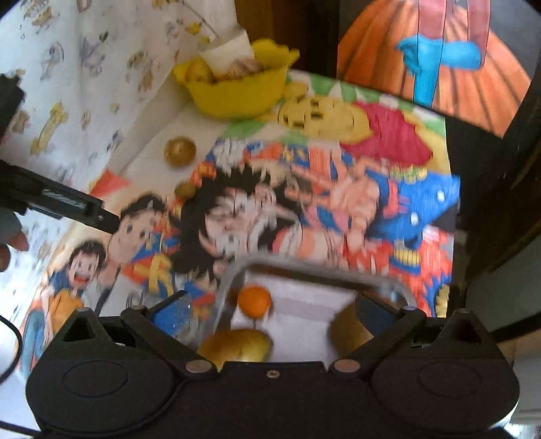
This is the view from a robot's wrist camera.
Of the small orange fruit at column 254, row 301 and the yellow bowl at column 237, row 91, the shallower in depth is the small orange fruit.
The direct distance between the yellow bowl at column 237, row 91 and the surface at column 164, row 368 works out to 37 centimeters.
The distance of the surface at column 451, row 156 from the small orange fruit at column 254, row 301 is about 83 centimeters.
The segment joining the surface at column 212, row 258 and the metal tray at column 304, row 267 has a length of 10 centimeters.
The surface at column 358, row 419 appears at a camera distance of 4 centimeters.
